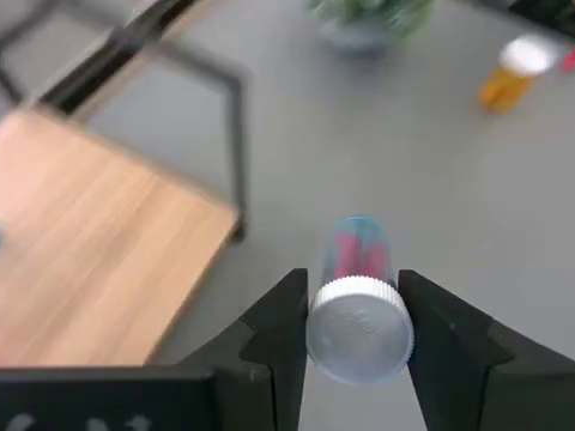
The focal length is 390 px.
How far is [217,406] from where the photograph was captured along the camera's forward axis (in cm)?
4.0

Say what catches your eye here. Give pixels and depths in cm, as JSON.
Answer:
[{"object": "pink-red medicine bottle", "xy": [353, 303], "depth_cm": 8.6}]

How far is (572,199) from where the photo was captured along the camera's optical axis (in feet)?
1.217

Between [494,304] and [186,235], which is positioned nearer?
[186,235]

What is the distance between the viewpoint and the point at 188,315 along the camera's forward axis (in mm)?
301

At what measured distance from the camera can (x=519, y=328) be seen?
12.31 inches

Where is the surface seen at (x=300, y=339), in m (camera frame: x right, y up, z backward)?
(0.003, -0.027, -0.085)

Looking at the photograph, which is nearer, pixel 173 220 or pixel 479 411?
pixel 479 411

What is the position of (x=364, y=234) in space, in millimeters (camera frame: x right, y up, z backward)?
(26, -6, -130)

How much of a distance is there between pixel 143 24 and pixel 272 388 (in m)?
0.434

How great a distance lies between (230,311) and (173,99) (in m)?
0.215

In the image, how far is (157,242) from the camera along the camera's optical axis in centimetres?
27.9

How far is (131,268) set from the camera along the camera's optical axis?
27.0cm

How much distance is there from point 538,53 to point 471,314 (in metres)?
0.409

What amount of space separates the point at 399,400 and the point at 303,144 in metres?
0.238

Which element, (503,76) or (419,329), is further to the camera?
(503,76)

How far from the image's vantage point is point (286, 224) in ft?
1.117

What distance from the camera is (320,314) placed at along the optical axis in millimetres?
88
